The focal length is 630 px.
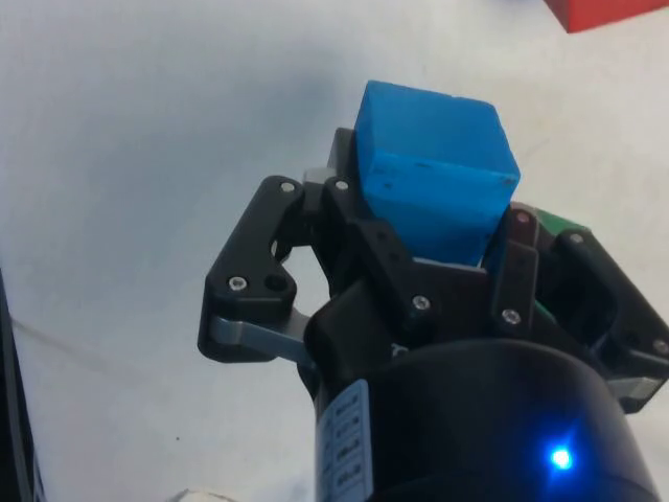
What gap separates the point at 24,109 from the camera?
0.344 meters

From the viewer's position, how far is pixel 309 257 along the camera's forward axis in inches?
16.43

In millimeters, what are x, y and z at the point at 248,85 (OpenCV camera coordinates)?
(-46, -93, 334)

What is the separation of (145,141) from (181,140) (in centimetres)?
2.0

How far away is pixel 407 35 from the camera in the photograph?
31.6cm

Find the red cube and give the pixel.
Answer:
(612,12)

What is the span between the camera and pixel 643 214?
0.391m

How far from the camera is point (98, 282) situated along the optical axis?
1.418 ft

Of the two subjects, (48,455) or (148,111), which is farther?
(48,455)

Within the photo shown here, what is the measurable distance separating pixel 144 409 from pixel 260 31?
1.121ft

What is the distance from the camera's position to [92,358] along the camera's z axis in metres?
0.486

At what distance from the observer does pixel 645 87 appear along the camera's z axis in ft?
1.098

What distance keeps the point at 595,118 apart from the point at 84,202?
0.298 m

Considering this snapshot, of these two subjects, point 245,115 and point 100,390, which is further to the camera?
point 100,390

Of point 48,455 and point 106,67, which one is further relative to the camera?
point 48,455

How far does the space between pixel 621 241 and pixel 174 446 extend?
0.402 m

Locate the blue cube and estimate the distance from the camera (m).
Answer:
[434,181], 0.178 m

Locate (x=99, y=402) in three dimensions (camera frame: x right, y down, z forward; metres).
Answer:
(-0.193, 0.114, 0.523)

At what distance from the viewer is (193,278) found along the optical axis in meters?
0.429
